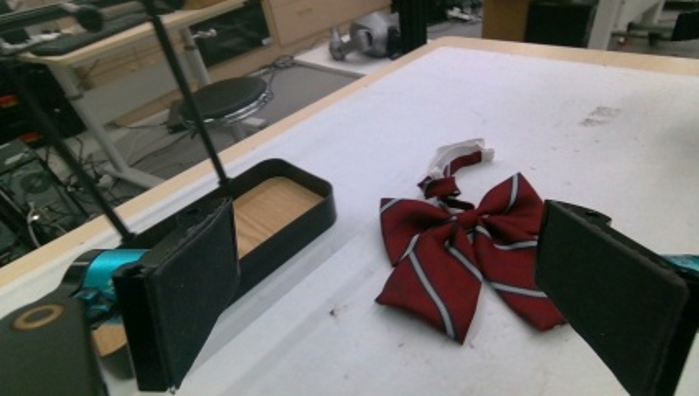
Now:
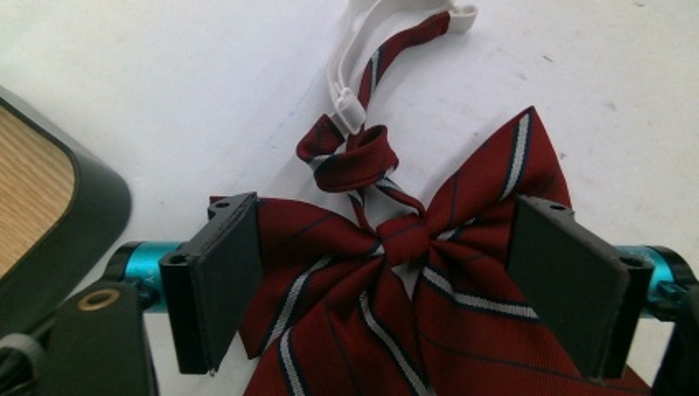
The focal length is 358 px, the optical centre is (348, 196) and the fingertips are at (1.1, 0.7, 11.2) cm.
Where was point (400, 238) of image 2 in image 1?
[463, 215]
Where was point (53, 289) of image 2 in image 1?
[309, 234]
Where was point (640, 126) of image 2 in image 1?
[584, 190]
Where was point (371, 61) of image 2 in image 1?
[447, 166]
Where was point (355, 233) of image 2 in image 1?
[441, 212]
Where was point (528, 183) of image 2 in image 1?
[522, 200]
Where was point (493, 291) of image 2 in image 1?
[512, 238]
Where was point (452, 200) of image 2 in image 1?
[486, 203]
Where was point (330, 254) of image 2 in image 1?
[431, 223]
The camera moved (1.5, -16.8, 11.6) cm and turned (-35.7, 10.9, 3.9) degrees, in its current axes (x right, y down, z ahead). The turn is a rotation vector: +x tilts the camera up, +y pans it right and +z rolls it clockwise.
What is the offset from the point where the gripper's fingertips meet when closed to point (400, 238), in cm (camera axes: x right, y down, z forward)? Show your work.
Same point in image 1: (463, 215)
Lens distortion: small
With the camera's turn undone = (463, 215) rotated by (35.7, -10.9, -3.9) degrees = (396, -36)
Parallax in y = -36 - 238 = -274 px
Pixels from centre = -36 - 196 = -232 px
Depth = (focal length · move down - pixels from centre · move ahead) / parallax = (358 · (-16.8) - (-232) · 11.6) / (-274) = (-6014.4 - (-2691.2)) / (-274) = -3323.2 / (-274) = 12.1 cm
Right of the camera = (x - centre x) · depth / focal length = (400 - 348) · 12.1 / 358 = 1.8 cm
Down from the camera = (y - centre y) · depth / focal length = (238 - 196) · 12.1 / 358 = 1.4 cm
Offset = (right, down, depth) - fingertips = (1.8, 1.4, 12.1) - (1.1, 0.7, 11.2) = (0.7, 0.7, 0.9) cm
If I closed now, would that point be between the fingertips? maybe
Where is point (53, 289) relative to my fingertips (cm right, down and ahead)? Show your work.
Same point in image 1: (309, 234)
Lens distortion: small
With the camera's turn undone = (309, 234) rotated by (35.7, -10.9, -3.9) degrees = (219, -6)
Parallax in y = -6 - 289 = -295 px
Pixels from centre = -6 - 196 = -202 px
Depth = (focal length · move down - pixels from centre · move ahead) / parallax = (358 · (-16.8) - (-202) · 11.6) / (-295) = (-6014.4 - (-2343.2)) / (-295) = -3671.2 / (-295) = 12.4 cm
Right of the camera = (x - centre x) · depth / focal length = (53 - 348) · 12.4 / 358 = -10.2 cm
Down from the camera = (y - centre y) · depth / focal length = (289 - 196) · 12.4 / 358 = 3.2 cm
Offset = (right, down, depth) - fingertips = (-10.2, 3.2, 12.4) - (1.1, 0.7, 11.2) = (-11.3, 2.5, 1.2) cm
If I closed now, would that point be between the fingertips? no
